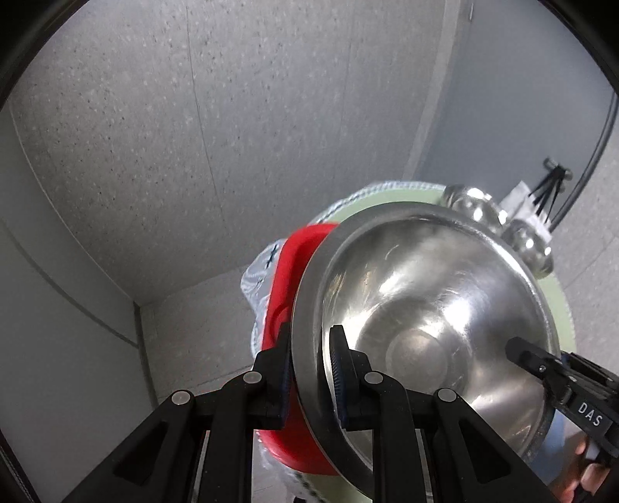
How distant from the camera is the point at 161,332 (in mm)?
1030

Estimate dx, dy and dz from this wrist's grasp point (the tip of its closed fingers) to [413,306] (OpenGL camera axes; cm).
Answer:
(8.9, 0.4, -5.5)

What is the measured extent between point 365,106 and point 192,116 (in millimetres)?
632

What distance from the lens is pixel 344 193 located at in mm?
1126

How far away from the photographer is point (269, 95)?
0.58m

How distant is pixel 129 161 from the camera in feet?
1.67

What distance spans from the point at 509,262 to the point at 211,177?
0.83 m

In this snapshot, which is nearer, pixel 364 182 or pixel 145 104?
pixel 145 104

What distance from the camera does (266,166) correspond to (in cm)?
80.2

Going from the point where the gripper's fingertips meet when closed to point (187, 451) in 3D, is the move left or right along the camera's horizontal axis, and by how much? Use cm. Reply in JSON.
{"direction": "left", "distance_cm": 3.7}

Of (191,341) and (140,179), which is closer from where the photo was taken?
(140,179)

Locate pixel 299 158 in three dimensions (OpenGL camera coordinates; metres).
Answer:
(-0.035, 0.429, -0.838)

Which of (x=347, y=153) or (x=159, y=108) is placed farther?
(x=347, y=153)

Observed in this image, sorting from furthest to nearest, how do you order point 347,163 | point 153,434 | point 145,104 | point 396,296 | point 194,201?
1. point 347,163
2. point 194,201
3. point 145,104
4. point 396,296
5. point 153,434

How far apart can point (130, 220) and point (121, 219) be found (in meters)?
0.04

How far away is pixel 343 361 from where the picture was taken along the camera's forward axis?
0.10 m

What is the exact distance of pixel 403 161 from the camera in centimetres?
110.1

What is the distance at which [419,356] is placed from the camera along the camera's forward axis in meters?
0.17

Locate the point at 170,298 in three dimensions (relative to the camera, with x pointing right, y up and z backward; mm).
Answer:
(-762, -160, -1142)

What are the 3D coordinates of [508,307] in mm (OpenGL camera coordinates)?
(184, -35, -159)

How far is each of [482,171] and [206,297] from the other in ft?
4.93

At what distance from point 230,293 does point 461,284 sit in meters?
1.15

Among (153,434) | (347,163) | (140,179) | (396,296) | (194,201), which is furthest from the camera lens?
(347,163)

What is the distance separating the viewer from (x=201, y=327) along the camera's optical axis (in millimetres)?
1066

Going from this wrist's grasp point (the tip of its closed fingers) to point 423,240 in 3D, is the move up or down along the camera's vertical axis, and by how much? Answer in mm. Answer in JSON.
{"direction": "up", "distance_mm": 57}

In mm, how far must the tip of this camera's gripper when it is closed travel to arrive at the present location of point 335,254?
47

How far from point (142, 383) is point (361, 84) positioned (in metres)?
1.62
